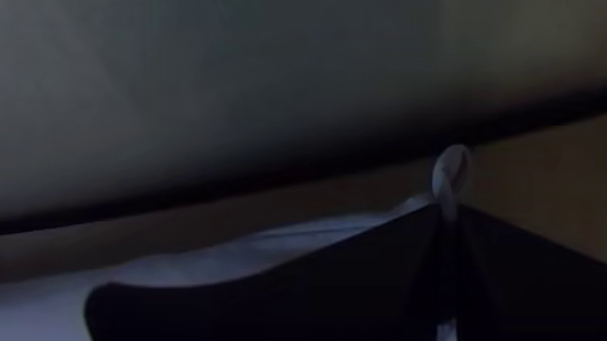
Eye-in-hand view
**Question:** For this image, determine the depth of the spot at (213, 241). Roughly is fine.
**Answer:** Around 0.21 metres.

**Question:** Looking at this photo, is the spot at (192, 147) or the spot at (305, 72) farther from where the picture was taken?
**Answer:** The spot at (192, 147).

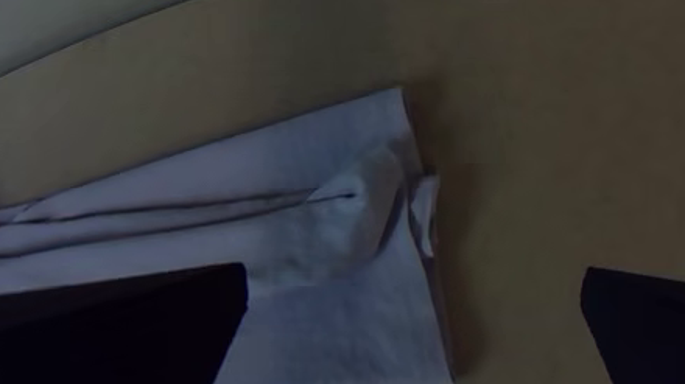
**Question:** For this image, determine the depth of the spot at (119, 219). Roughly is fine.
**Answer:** Around 0.37 metres.

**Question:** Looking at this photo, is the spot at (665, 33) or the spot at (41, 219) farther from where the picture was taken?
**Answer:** The spot at (41, 219).

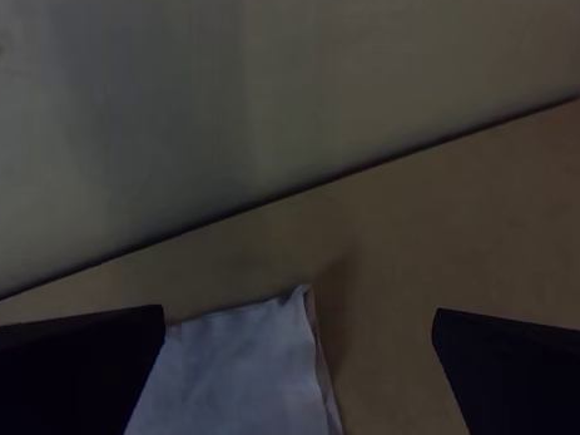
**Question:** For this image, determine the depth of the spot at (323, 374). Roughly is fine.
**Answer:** Around 0.24 metres.

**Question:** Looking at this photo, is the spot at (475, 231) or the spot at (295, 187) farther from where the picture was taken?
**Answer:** The spot at (295, 187).

